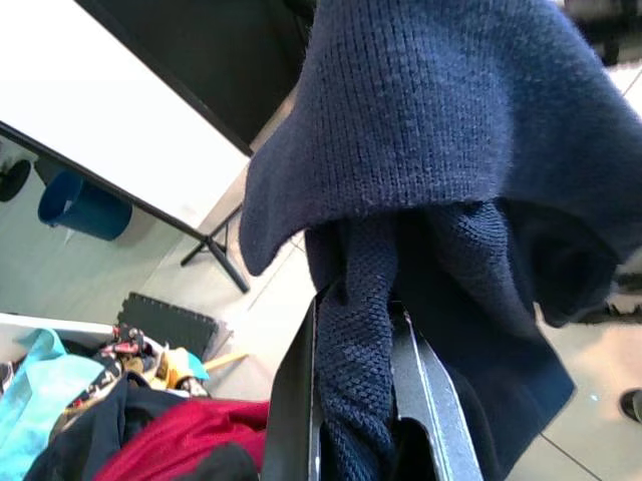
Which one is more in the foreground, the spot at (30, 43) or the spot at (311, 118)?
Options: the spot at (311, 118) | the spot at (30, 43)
the spot at (311, 118)
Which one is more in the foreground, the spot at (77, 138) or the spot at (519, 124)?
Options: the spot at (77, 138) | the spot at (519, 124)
the spot at (519, 124)
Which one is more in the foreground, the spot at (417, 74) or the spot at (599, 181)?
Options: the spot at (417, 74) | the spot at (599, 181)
the spot at (417, 74)
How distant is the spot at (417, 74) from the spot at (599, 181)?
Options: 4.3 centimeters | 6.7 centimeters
6.7 centimeters
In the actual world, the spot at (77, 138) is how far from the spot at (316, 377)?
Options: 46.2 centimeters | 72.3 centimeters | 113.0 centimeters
113.0 centimeters
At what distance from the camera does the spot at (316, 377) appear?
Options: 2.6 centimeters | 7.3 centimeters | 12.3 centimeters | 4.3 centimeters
7.3 centimeters
